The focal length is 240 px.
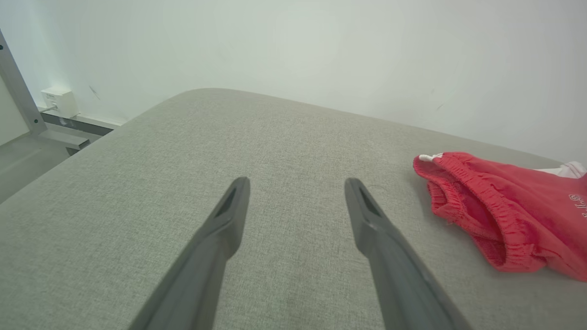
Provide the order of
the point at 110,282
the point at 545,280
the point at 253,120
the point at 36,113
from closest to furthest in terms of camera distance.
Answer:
the point at 110,282
the point at 545,280
the point at 253,120
the point at 36,113

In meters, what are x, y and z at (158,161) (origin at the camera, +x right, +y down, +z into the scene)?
(-0.156, -0.004, 0.266)

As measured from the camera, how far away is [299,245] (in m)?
0.20

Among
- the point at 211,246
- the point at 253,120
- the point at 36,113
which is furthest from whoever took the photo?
the point at 36,113

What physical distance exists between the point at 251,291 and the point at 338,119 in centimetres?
32.0

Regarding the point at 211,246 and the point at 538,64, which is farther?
the point at 538,64

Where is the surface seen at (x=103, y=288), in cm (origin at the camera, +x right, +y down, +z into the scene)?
(-13.7, 8.9, 15.5)

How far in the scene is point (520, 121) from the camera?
23.19 inches

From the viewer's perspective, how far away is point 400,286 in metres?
0.06

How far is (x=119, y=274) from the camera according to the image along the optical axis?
16.5 centimetres

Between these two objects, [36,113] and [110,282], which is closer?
[110,282]

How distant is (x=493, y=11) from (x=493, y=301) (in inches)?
23.39

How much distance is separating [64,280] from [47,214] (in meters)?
0.08

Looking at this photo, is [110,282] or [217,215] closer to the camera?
[217,215]

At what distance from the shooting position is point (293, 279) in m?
0.18

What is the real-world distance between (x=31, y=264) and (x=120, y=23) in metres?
0.72

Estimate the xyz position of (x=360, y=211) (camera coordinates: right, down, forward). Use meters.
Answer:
(0.025, 0.018, 0.088)

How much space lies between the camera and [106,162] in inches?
10.22

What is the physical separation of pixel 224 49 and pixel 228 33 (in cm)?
4.0

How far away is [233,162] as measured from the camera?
27.7cm

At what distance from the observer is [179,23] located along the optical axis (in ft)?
2.00

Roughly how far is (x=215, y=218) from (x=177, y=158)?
0.22 m

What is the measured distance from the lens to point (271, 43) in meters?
0.60
